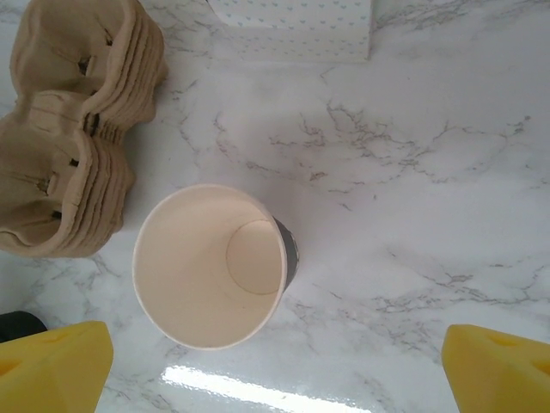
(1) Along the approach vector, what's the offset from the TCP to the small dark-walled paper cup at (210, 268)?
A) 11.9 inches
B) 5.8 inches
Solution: B
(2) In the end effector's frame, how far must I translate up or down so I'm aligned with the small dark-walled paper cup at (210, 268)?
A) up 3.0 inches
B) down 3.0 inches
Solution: B
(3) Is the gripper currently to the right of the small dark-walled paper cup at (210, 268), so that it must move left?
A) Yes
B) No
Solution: A
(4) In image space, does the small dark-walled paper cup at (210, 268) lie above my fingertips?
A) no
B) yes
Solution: B
